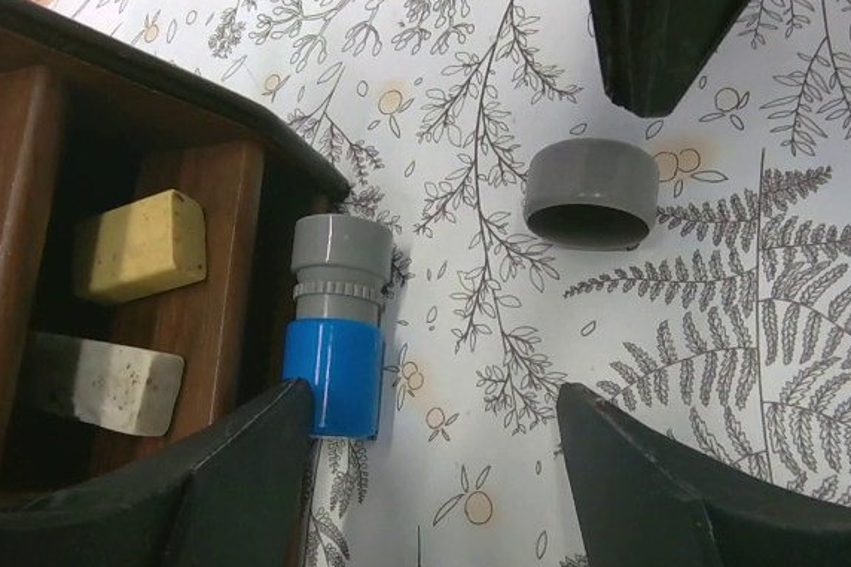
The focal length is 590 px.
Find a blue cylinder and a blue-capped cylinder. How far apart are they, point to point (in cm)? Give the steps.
Blue cylinder: at (336, 354), depth ≈ 15.8 cm
Blue-capped cylinder: at (339, 250), depth ≈ 16.1 cm
Difference across the image ≈ 2.9 cm
Depth difference = 16.1 − 15.8 = 0.3 cm
Distance = √(difference across the image² + depth difference²) = √(2.9² + 0.3²) = 2.9 cm
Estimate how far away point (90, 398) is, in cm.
14.1
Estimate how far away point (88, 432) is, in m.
0.15
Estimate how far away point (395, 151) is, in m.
0.19
